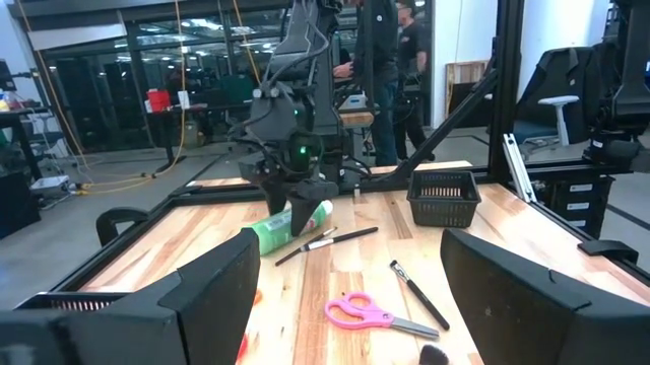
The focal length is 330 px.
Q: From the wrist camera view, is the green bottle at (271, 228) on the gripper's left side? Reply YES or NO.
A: YES
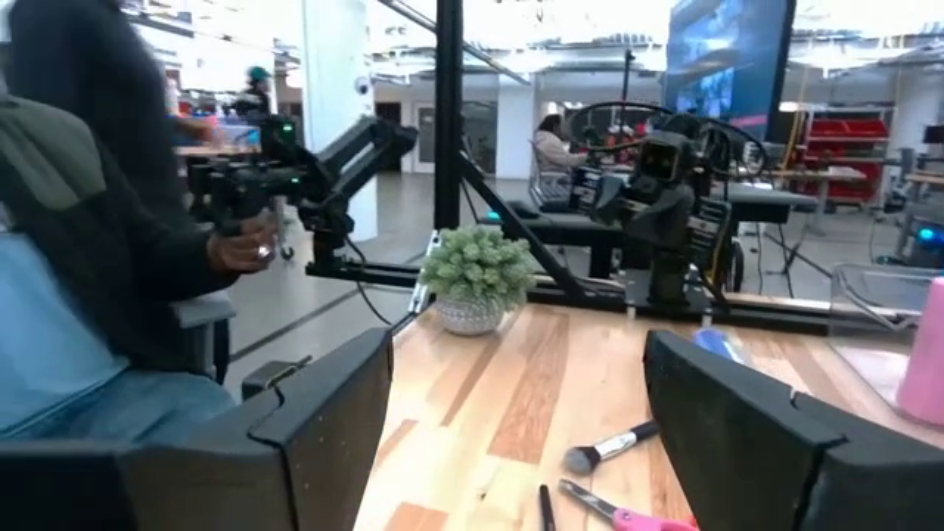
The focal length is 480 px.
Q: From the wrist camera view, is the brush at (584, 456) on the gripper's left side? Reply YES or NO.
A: NO
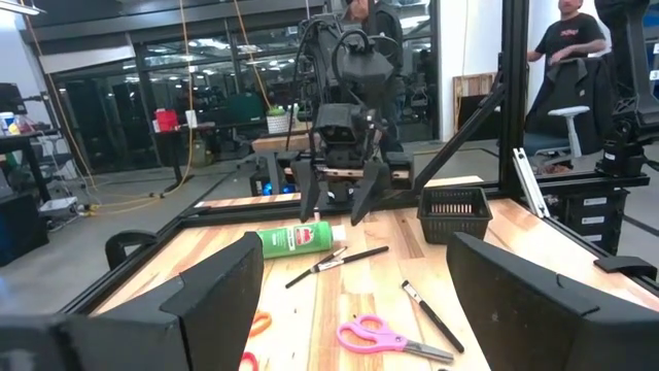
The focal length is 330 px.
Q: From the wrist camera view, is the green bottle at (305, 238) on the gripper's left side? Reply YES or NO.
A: YES
